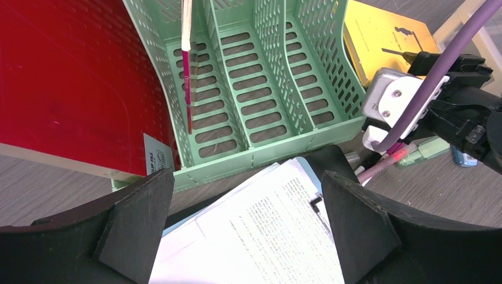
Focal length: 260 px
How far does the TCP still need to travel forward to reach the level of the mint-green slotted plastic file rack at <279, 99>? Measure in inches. Roughly 9.4 inches.
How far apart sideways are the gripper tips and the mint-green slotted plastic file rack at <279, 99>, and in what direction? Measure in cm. Close to 5.0 centimetres right.
